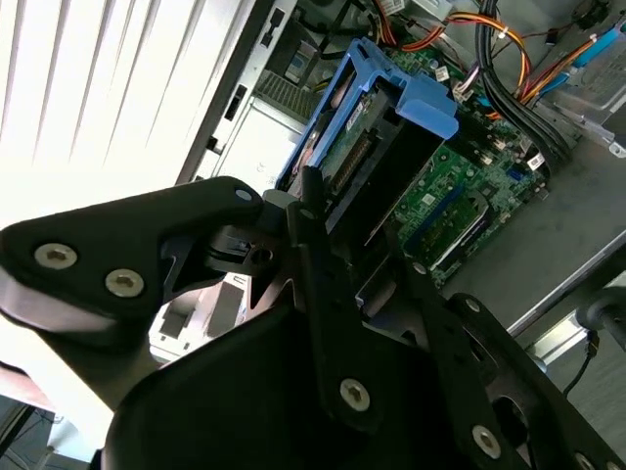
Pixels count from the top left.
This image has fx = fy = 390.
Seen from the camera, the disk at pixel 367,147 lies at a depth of 5.0 inches.
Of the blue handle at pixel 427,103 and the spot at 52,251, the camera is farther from the blue handle at pixel 427,103.
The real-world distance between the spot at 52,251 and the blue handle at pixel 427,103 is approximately 4.0 inches.
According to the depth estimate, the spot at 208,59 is 16.2 inches from the camera.
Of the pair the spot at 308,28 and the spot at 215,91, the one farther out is the spot at 308,28.
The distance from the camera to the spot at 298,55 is 10.4 inches.
